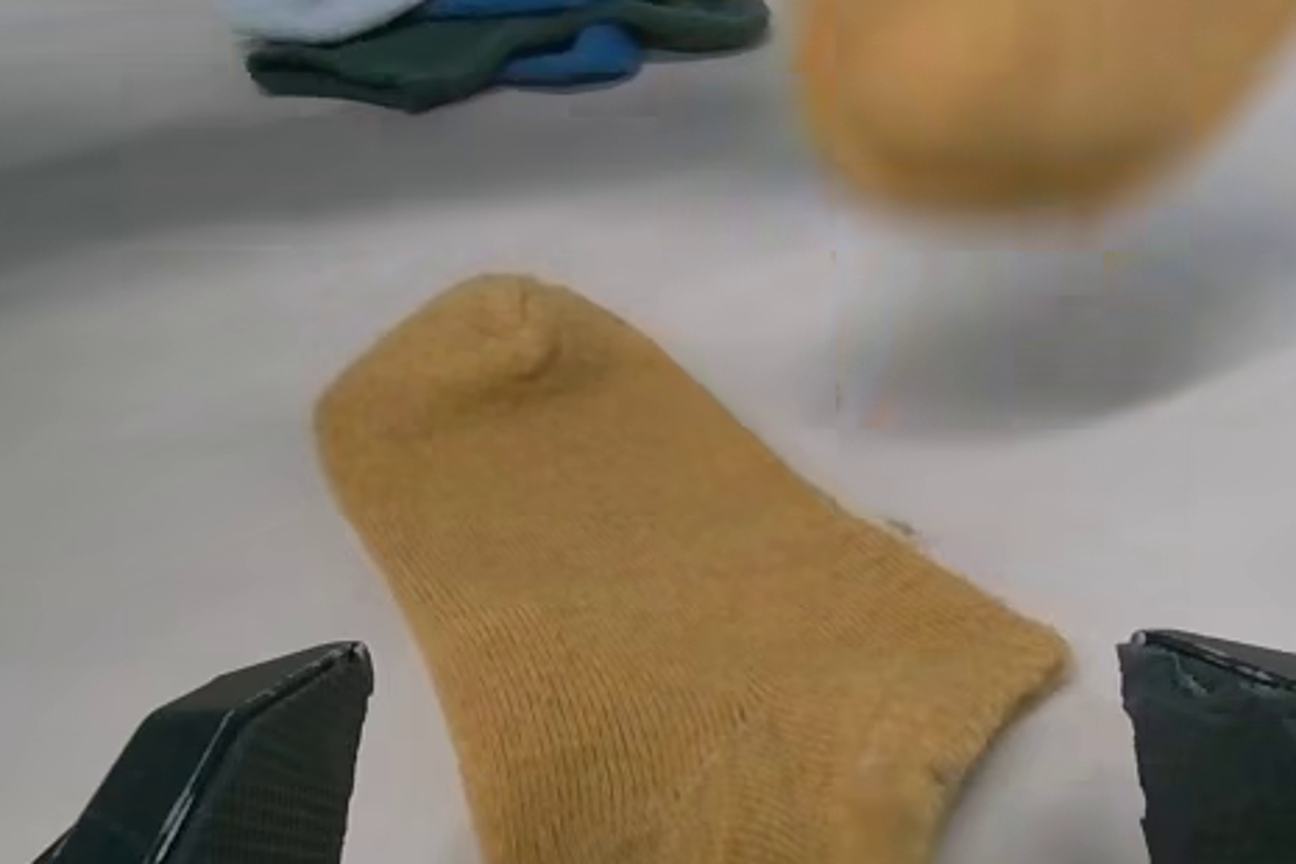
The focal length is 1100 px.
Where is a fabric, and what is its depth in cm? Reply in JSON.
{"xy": [413, 68], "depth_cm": 34.7}
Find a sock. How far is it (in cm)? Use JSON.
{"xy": [723, 700], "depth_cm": 15.3}
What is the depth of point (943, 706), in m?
0.149
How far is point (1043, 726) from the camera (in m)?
0.162
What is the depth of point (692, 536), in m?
0.185
